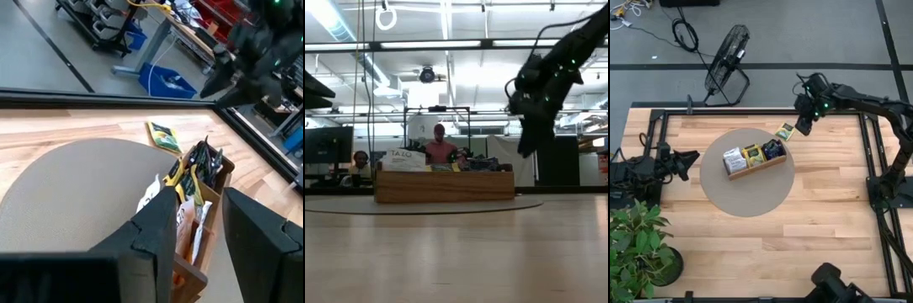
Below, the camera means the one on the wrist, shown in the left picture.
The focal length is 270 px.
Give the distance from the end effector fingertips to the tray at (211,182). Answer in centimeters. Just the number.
28.7
